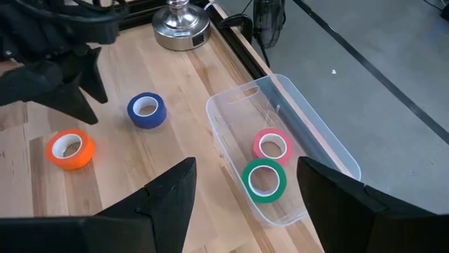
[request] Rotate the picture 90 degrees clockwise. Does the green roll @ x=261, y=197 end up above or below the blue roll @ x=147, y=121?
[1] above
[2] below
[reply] [2]
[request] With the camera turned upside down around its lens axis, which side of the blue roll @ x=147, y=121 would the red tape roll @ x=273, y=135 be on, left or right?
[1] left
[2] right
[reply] [1]
